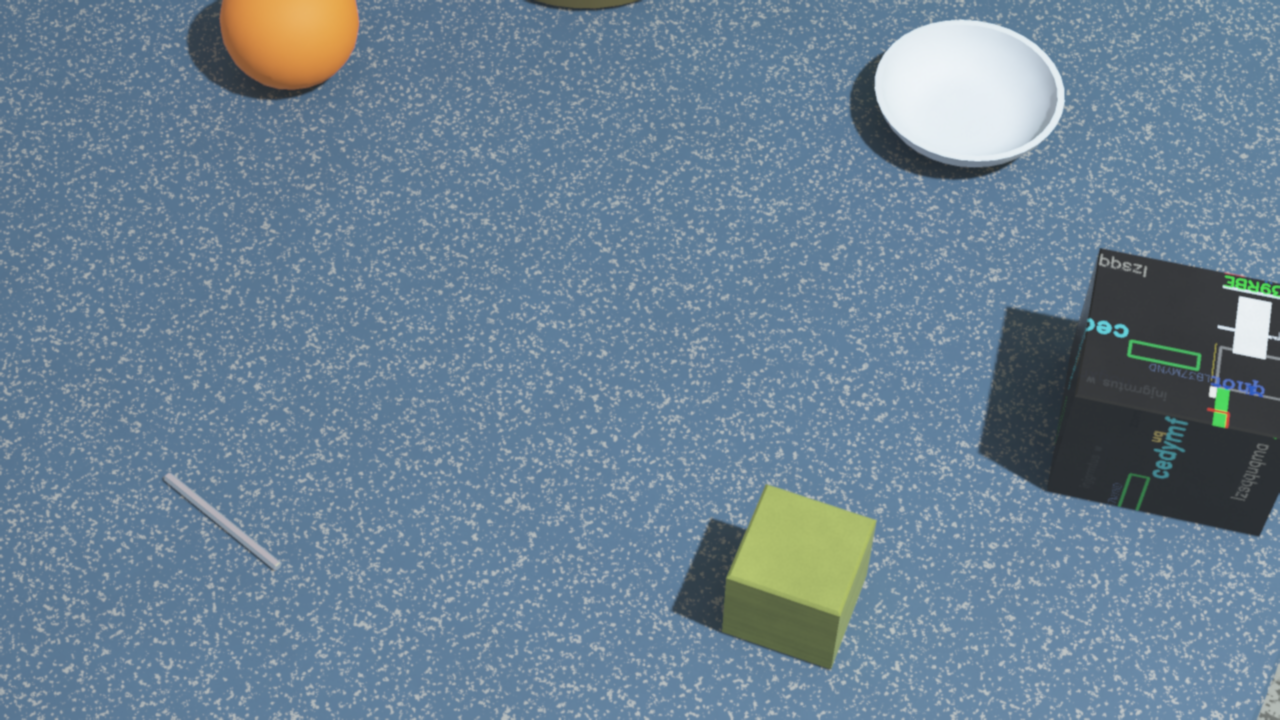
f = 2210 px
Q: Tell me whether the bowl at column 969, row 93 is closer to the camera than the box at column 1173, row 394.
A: no
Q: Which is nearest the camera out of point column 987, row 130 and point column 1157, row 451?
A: point column 1157, row 451
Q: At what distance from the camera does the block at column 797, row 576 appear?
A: ~854 mm
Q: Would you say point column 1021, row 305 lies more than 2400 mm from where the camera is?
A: no
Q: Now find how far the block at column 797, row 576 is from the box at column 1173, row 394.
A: ~167 mm
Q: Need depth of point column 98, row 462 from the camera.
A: ~937 mm
